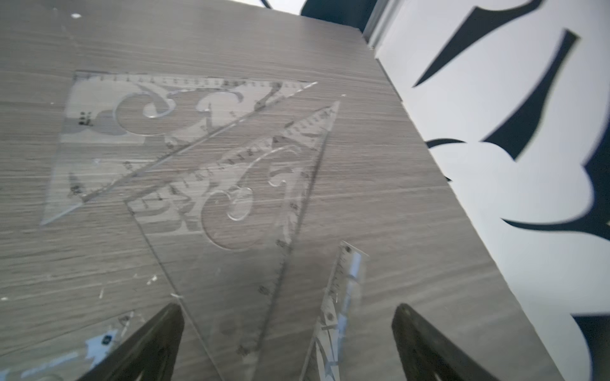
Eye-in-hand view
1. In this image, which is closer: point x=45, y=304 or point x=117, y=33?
Between point x=45, y=304 and point x=117, y=33, the one that comes first in depth is point x=45, y=304.
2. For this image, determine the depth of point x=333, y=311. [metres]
The camera is separated from point x=333, y=311 by 0.148 metres.
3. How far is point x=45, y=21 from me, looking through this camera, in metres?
The camera's distance to point x=45, y=21 comes out to 0.215 metres.
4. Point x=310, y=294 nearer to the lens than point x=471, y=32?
Yes.
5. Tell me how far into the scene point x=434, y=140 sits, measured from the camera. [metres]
The depth of point x=434, y=140 is 0.330 metres.
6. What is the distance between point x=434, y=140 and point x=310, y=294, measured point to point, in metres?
The 3D distance between point x=434, y=140 and point x=310, y=294 comes to 0.308 metres.
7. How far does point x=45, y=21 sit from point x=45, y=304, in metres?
The 3D distance between point x=45, y=304 and point x=45, y=21 comes to 0.267 metres.
